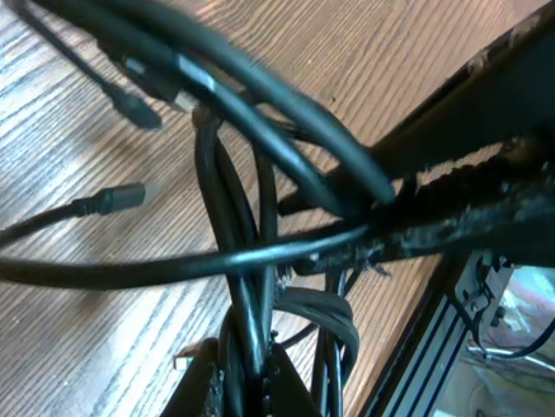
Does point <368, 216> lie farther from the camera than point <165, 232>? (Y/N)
N.
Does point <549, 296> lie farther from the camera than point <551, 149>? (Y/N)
Y.
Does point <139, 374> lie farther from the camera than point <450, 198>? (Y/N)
Y.
